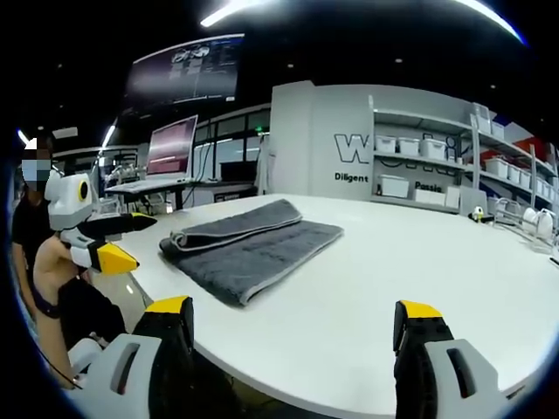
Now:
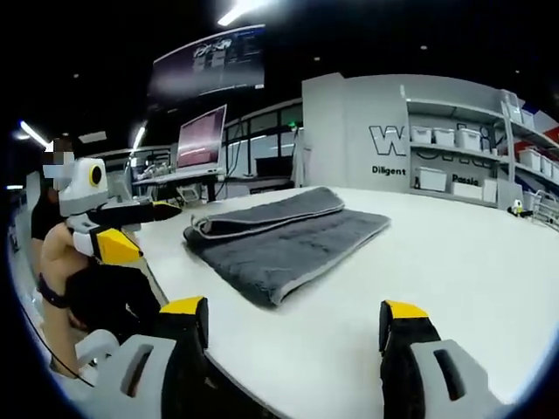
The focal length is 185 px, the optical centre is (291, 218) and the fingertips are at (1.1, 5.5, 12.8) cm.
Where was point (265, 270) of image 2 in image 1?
[234, 277]
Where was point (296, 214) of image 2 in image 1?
[258, 226]
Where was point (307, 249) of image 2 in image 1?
[266, 259]
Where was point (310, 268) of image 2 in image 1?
[267, 276]
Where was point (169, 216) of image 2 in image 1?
[146, 226]
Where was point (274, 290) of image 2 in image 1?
[241, 293]
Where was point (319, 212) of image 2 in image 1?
[278, 224]
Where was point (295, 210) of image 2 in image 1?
[257, 223]
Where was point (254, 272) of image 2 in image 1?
[225, 279]
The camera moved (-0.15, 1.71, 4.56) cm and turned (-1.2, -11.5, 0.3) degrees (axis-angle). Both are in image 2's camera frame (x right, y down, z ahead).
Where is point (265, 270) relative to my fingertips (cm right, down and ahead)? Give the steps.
In image 1: (234, 277)
Lens distortion: small
Corrected for the turn = (234, 277) rotated by (1.2, 11.5, -0.3) degrees = (273, 271)
Shift in x = 273 - 265 = 8 px, too small to triangulate
Depth by eye ≈ 18.1 cm
Right of the camera = (x - centre x) * depth / focal length = (265 - 291) * 18.1 / 185 = -2.5 cm
Down from the camera = (y - centre y) * depth / focal length = (270 - 218) * 18.1 / 185 = 5.1 cm
From the fingertips = (right, down, depth) - fingertips = (-2.5, 5.1, 18.1) - (1.1, 5.5, 12.8) = (-3.6, -0.4, 5.3) cm
Between the fingers? no
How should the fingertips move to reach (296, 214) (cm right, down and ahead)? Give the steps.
In image 1: (258, 226)
Lens distortion: small
Corrected for the turn = (258, 226) rotated by (1.2, 11.5, -0.3) degrees = (296, 222)
Shift in y = 222 - 214 = 8 px, too small to triangulate
Depth by eye ≈ 34.9 cm
Right of the camera ≈ 1.0 cm
Down from the camera ≈ -0.9 cm
From the fingertips = (right, down, depth) - fingertips = (1.0, -0.9, 34.9) - (1.1, 5.5, 12.8) = (-0.1, -6.4, 22.1) cm
Between the fingers? no
